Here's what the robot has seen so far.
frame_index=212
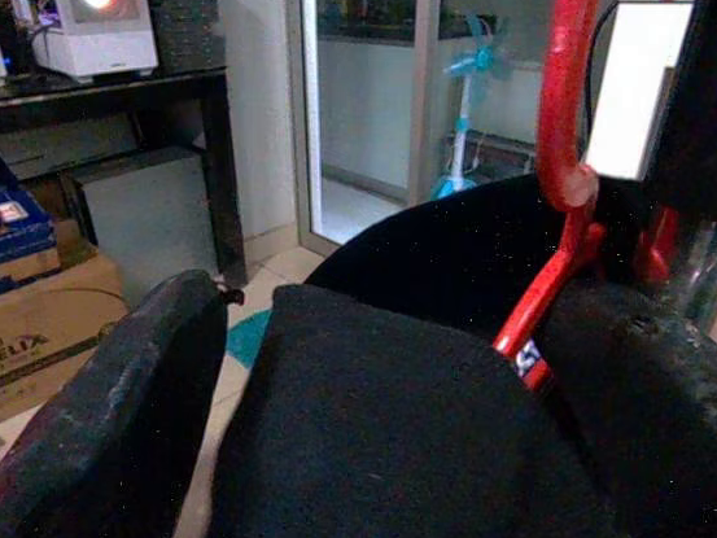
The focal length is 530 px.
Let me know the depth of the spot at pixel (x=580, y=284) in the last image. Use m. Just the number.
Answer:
0.090
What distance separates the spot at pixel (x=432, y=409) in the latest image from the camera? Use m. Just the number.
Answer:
0.088
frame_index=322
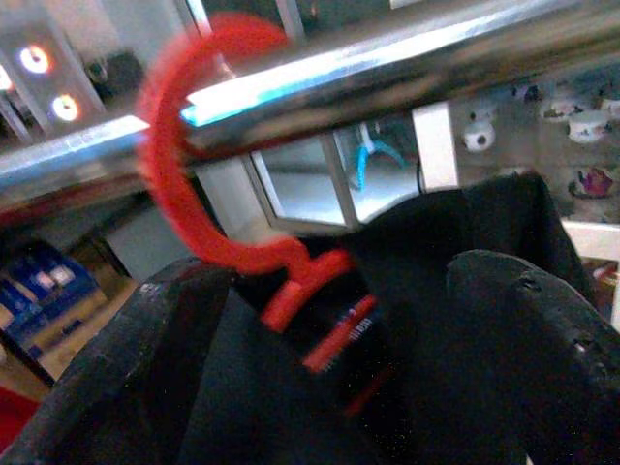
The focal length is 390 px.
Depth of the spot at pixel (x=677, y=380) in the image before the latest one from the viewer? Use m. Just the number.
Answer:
0.066
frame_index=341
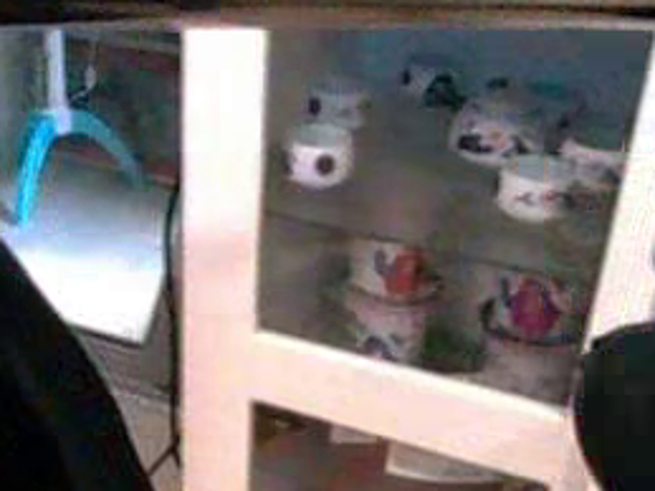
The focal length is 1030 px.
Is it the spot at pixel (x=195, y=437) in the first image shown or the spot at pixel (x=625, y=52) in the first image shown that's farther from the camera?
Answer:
spot at pixel (x=625, y=52) in the first image shown
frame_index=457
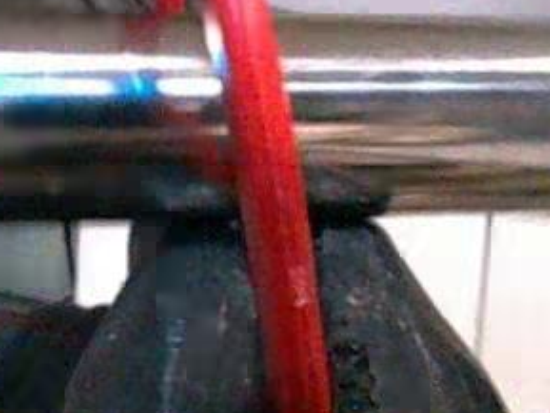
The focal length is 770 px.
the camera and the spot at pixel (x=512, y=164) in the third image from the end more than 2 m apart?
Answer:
No.
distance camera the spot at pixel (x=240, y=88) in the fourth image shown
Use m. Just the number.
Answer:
0.061
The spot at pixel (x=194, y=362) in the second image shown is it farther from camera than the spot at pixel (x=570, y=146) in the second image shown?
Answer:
No.
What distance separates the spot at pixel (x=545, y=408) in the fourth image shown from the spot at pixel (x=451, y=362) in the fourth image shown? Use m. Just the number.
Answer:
0.603
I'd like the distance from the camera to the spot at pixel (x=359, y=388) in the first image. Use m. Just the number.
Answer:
0.092
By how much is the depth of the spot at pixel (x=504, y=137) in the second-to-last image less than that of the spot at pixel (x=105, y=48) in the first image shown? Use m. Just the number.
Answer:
0.183
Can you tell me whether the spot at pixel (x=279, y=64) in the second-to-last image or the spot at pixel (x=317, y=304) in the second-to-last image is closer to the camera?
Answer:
spot at pixel (x=279, y=64) in the second-to-last image
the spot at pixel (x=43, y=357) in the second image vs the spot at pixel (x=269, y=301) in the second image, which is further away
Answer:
spot at pixel (x=43, y=357) in the second image
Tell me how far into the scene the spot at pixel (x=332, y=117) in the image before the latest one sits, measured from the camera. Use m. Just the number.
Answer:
0.771
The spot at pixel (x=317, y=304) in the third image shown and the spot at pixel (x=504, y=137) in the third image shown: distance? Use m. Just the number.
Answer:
0.191
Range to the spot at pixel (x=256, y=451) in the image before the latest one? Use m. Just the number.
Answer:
0.825
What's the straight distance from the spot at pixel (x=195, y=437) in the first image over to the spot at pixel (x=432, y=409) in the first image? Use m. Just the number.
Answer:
0.038
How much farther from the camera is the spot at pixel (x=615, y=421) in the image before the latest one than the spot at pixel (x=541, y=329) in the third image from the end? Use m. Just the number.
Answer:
0.030
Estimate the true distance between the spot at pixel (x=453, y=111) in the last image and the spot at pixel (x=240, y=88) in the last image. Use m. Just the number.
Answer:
0.032
